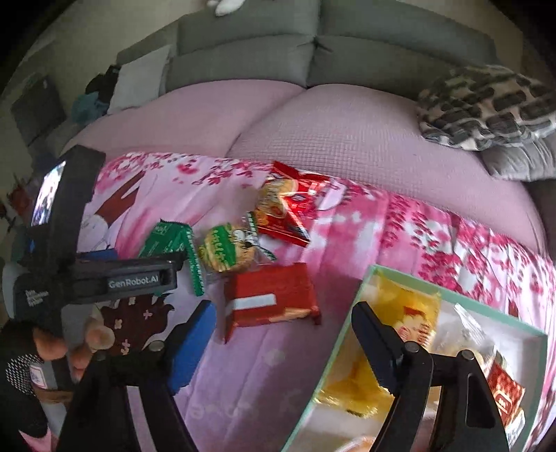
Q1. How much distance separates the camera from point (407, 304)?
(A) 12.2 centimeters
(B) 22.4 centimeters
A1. (A)

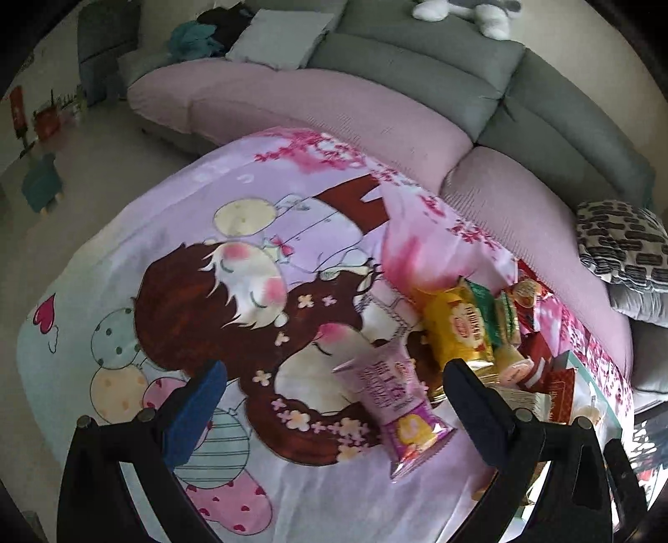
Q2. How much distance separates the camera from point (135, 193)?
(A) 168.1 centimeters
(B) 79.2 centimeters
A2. (B)

